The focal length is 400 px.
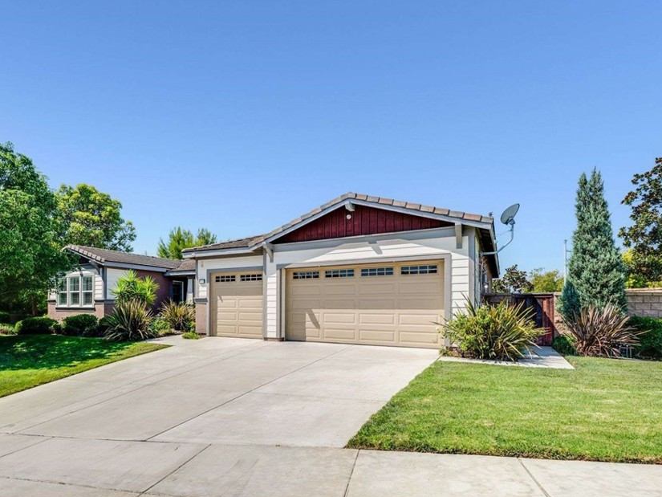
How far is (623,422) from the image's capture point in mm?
5013

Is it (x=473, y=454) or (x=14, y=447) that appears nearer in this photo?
(x=473, y=454)

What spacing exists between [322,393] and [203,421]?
214cm

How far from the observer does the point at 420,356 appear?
10462mm

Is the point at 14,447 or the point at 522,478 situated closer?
the point at 522,478

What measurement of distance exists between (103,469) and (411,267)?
9.28 meters

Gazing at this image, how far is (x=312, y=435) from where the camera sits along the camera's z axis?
5.00m

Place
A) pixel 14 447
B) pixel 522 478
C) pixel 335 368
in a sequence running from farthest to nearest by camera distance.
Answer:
pixel 335 368 → pixel 14 447 → pixel 522 478

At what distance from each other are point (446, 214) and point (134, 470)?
9.27m

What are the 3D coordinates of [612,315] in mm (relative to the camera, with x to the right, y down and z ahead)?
(7960, 1888, 11508)

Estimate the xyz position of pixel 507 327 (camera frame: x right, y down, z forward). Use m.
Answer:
(4.35, 1.97, 9.98)

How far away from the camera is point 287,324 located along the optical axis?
13.7 m

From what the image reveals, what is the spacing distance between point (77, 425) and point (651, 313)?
593 inches

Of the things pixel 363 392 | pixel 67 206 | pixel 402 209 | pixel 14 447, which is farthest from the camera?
pixel 67 206

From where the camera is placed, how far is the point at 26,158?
13.7 meters

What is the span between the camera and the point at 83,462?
4.59m

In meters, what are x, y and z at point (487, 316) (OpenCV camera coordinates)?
(3.88, 1.70, 10.01)

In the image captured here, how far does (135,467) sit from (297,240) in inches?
383

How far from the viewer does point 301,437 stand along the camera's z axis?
16.2ft

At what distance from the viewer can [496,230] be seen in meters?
12.8

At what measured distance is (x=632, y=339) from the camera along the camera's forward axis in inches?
463

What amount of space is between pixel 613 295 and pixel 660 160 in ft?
47.9

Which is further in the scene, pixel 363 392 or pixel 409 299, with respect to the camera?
pixel 409 299
